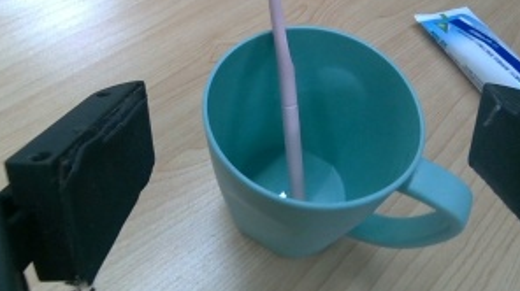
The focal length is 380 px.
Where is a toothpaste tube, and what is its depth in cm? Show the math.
Location: (491, 65)
Edge pixels: (476, 86), (510, 51)
Apparent span = sqrt((510 - 476)^2 + (86 - 51)^2) = 49 px
Actual span: about 3.8 cm
Distance = focal length * actual span / apparent span = 380 * 3.8 / 49 = 29.5 cm
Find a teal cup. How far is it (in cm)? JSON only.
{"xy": [359, 106], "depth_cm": 19.4}
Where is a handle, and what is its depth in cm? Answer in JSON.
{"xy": [434, 186], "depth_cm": 14.5}
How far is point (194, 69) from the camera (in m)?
0.282
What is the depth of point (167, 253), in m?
0.207
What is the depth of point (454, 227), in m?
0.147
